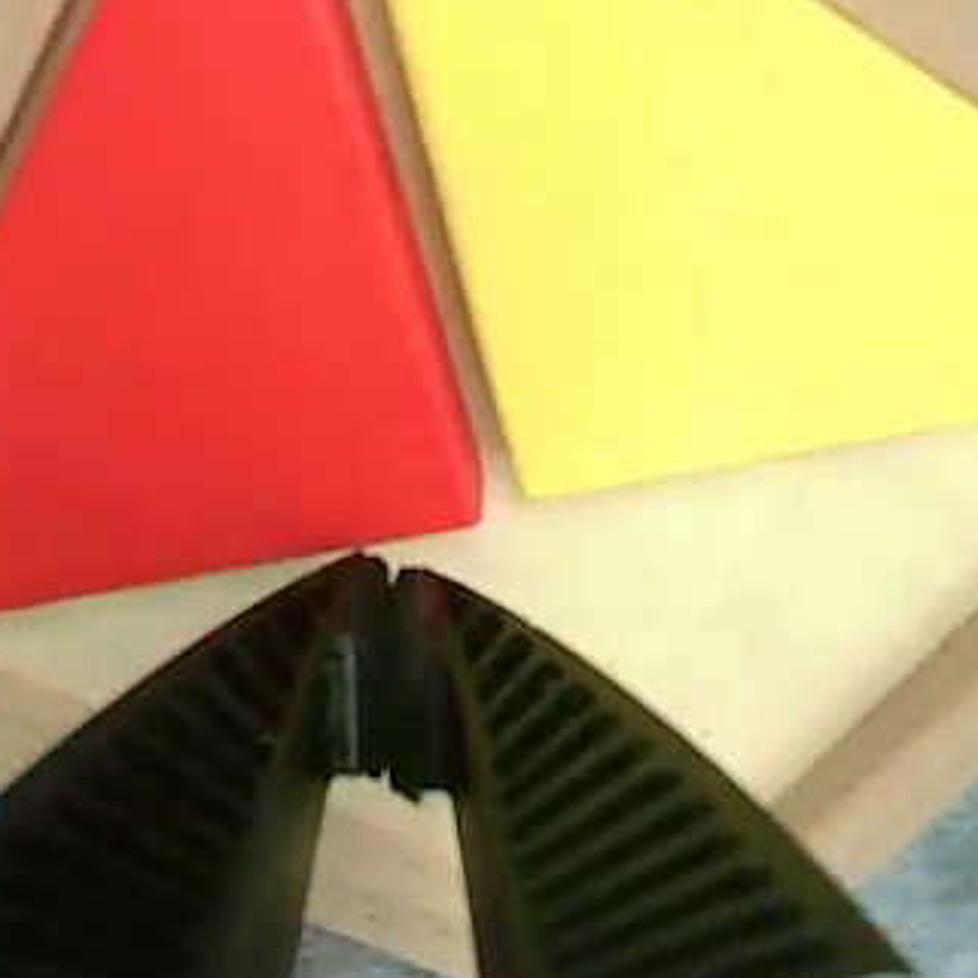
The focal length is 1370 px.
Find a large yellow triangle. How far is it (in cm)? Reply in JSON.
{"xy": [741, 239], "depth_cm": 10.7}
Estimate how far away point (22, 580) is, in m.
0.13
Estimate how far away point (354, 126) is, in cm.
10.4
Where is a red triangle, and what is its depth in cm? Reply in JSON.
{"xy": [187, 370], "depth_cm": 11.5}
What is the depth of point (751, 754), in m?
0.15
